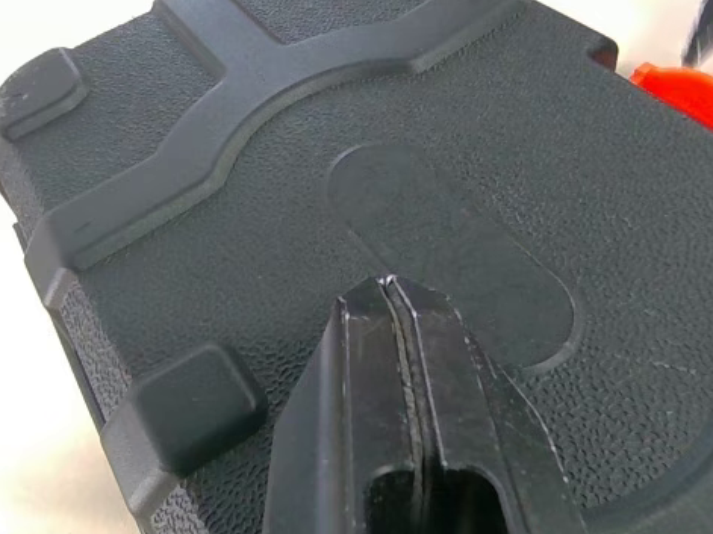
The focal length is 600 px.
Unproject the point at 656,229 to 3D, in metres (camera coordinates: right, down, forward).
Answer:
(0.057, -0.007, 0.115)

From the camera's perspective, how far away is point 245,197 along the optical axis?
12.8 cm

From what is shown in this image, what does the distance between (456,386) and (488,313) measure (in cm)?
4.4

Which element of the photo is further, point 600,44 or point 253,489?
point 600,44

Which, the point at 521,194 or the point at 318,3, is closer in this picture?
the point at 521,194

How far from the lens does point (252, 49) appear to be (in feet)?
0.492

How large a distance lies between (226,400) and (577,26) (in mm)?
121

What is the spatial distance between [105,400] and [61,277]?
28 millimetres

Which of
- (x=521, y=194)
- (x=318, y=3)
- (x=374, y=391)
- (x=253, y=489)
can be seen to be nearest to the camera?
(x=374, y=391)

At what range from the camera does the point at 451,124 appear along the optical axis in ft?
0.442

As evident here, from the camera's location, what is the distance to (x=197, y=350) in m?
0.107

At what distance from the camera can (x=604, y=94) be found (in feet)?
0.442

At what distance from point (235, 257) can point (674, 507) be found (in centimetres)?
8.6

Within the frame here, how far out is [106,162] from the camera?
0.138 meters

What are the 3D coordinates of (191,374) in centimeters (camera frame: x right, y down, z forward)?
(-2.9, 1.9, 10.4)

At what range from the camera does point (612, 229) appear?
116 mm

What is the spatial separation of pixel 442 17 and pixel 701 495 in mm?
117

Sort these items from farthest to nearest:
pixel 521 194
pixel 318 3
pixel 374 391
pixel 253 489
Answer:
pixel 318 3 → pixel 521 194 → pixel 253 489 → pixel 374 391

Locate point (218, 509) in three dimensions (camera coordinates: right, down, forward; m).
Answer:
(-0.022, 0.039, 0.095)

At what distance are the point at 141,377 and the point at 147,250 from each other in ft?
0.095

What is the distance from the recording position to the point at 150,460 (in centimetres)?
9.8

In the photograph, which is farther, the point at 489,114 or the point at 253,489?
the point at 489,114

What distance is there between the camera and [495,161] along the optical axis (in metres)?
0.128
